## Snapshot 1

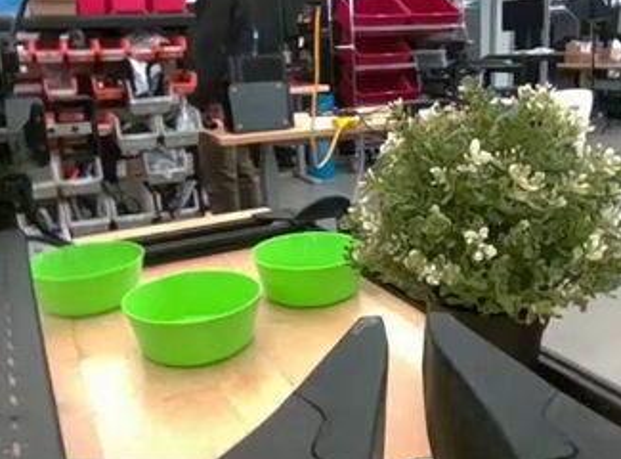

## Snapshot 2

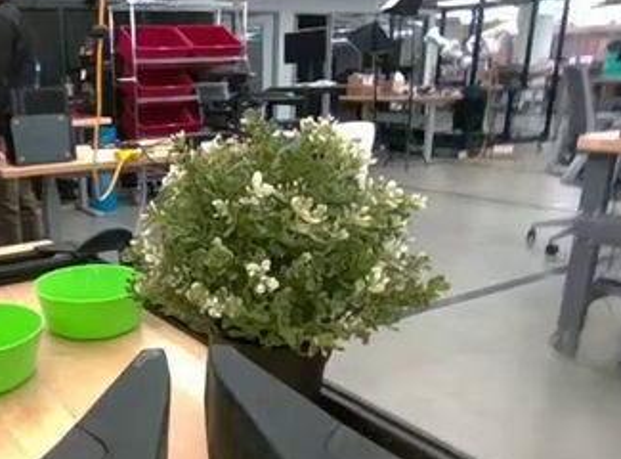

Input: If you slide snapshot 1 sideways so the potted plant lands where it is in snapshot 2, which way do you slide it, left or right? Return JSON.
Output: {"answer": "left"}
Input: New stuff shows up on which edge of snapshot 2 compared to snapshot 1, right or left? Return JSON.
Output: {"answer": "right"}
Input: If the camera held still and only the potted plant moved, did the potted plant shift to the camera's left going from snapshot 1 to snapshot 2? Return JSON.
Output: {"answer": "yes"}
